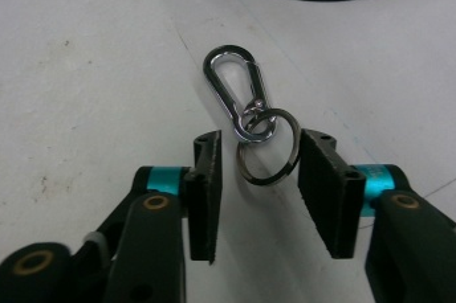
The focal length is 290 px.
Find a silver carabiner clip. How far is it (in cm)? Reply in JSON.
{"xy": [228, 53], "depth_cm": 13.3}
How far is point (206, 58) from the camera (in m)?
0.13
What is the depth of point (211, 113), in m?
0.13
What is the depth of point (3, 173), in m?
0.14
